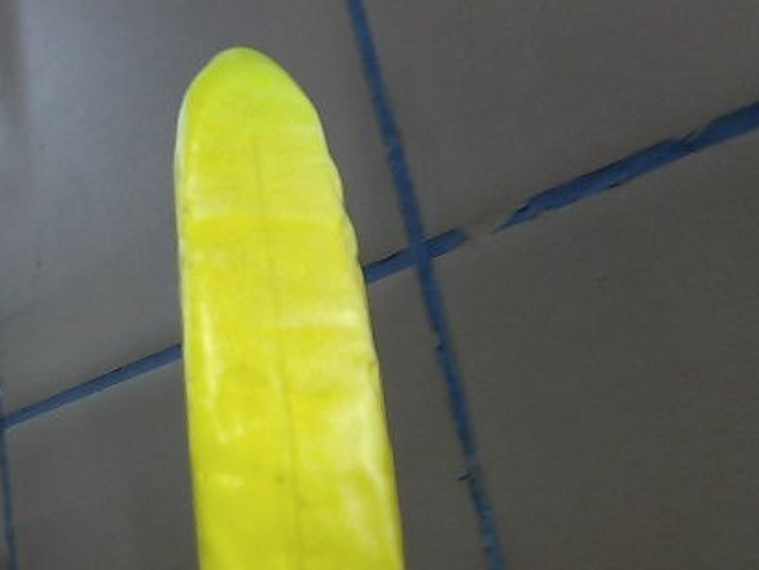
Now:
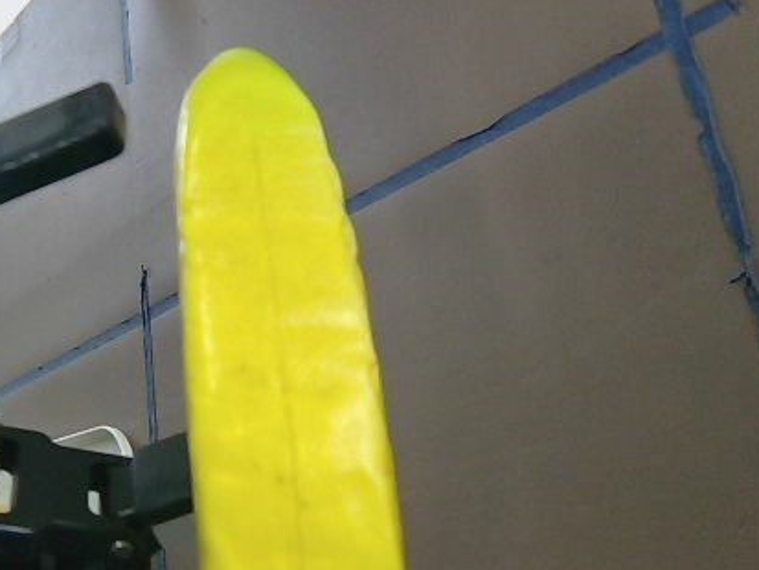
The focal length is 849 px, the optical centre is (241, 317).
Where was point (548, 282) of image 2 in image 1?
hidden
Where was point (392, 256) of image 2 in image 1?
hidden
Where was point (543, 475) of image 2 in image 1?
out of view
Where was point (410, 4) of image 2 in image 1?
hidden
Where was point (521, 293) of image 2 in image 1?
hidden
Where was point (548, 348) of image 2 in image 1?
hidden
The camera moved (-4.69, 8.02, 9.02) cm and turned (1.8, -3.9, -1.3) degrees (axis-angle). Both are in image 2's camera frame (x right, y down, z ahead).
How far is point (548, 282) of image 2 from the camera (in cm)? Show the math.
Match in image 1: hidden, so can't triangulate
Depth ≈ 39.4 cm
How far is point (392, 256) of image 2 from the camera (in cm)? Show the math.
Match in image 1: hidden, so can't triangulate
Depth ≈ 46.8 cm
